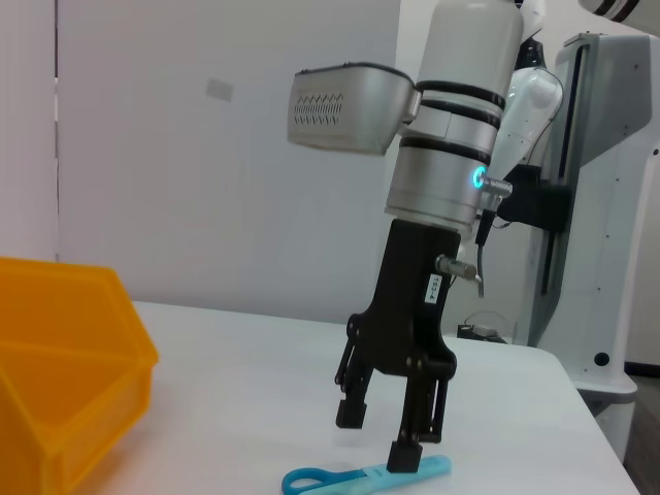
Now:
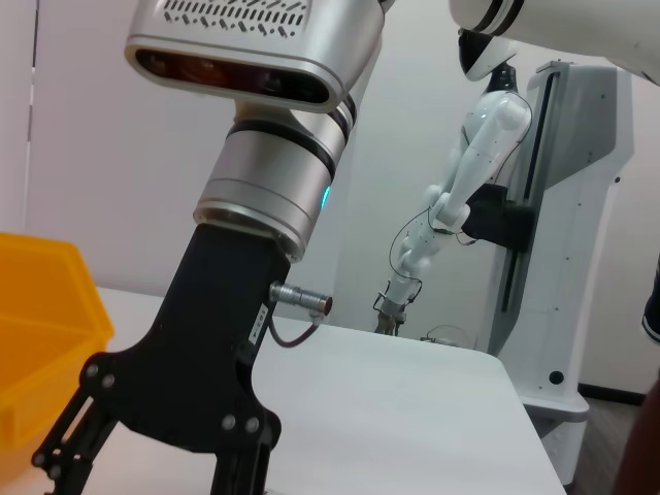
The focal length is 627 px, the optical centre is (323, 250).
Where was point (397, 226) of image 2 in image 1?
hidden
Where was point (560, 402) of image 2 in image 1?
[607, 384]
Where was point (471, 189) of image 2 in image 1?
[505, 171]
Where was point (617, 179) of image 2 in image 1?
[655, 152]
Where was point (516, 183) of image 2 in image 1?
[549, 161]
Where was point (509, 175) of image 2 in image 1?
[542, 154]
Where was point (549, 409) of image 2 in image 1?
[596, 392]
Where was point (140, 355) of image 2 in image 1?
moved
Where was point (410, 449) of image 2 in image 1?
[475, 463]
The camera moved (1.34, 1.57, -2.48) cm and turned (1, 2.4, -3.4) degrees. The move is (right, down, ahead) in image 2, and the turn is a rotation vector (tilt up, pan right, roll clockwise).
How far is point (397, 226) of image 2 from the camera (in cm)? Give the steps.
Same point in image 1: hidden, so can't triangulate
Depth ≈ 274.7 cm
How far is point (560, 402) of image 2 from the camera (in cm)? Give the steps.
Same point in image 1: (607, 384)
Lens distortion: small
Without the rotation = (607, 384) rotated by (-1, -2.4, 3.4) degrees = (568, 409)
Disparity in x = 568 - 560 = 8 px, too small to triangulate
Depth ≈ 200.5 cm
